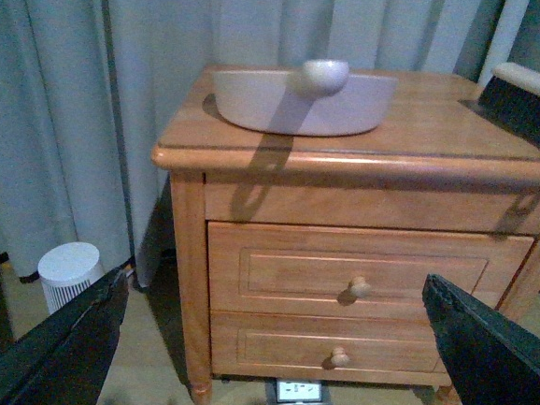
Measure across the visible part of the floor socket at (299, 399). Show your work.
Real size ≈ 11.1 cm
Edge pixels: (266, 399), (330, 399)
Apparent size = 330 − 266 = 64 px
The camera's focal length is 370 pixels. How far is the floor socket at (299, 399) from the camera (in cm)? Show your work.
Depth = focal length × real size / apparent size = 370 × 11.1 / 64 = 64.2 cm
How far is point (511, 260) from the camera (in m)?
0.437
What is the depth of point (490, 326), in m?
0.079
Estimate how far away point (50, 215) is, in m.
0.825
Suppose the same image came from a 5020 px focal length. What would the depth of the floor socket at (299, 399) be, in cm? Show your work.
Depth = focal length × real size / apparent size = 5020 × 11.1 / 64 = 870.7 cm
